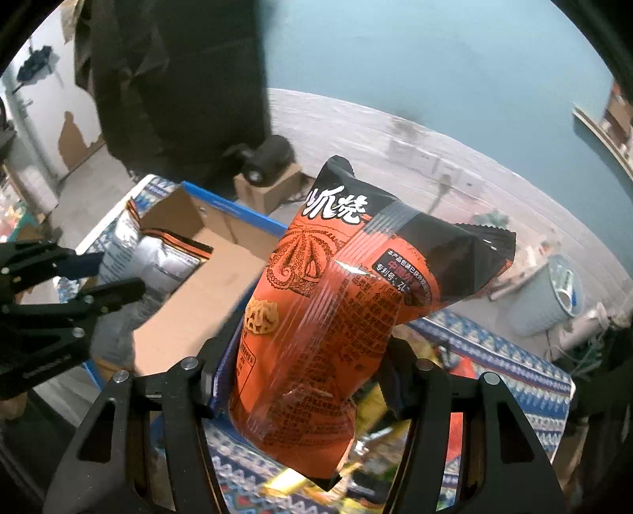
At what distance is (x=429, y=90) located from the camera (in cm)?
51.7

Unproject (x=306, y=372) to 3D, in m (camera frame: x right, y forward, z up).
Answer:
(0.000, 0.071, -0.037)

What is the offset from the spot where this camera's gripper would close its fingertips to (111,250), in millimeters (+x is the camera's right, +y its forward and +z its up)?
(-140, 5, 41)

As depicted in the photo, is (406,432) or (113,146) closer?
(406,432)

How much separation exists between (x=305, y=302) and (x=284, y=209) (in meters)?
0.95

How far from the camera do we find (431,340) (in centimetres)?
31.8

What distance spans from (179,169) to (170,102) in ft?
0.78

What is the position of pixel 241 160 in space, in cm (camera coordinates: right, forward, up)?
(-25.4, 87.8, 37.0)

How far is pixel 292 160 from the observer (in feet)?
3.29

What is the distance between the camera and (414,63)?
1.564 feet

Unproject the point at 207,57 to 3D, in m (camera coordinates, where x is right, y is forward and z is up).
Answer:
(-0.296, 0.503, 0.594)

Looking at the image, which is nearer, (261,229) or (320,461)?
(320,461)

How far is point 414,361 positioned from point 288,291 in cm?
5.2

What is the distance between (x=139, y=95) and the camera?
42.2 centimetres

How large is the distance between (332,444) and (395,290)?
2.65 inches

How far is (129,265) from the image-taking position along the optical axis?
0.14 metres

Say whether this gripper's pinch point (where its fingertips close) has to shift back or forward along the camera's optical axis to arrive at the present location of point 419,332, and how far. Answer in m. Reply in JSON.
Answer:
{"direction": "forward", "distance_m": 0.197}

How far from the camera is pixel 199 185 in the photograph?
814 mm

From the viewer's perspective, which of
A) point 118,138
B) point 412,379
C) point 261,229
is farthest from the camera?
point 118,138

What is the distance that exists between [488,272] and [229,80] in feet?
2.86

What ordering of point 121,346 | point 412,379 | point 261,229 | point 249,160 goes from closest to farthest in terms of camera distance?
point 412,379 < point 121,346 < point 261,229 < point 249,160

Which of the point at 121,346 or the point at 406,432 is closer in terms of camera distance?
the point at 121,346

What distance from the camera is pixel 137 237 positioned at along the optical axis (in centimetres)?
14.4

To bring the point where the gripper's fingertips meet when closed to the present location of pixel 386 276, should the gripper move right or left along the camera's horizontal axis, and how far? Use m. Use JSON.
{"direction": "right", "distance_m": 0.023}

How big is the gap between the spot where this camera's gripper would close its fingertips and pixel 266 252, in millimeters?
254

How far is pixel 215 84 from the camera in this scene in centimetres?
59.6

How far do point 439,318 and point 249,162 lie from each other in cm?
80.0
